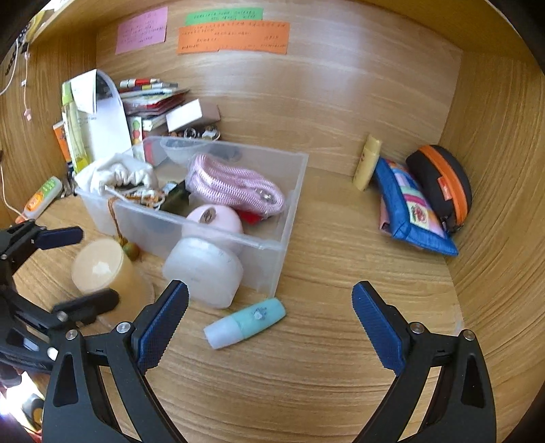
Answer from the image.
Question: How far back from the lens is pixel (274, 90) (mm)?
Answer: 309

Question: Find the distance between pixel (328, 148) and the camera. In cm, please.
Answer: 36.3

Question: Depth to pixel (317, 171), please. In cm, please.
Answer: 38.5

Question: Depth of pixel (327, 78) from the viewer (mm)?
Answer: 278

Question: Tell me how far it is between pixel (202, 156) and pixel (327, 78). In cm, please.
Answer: 24.9

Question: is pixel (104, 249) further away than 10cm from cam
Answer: yes

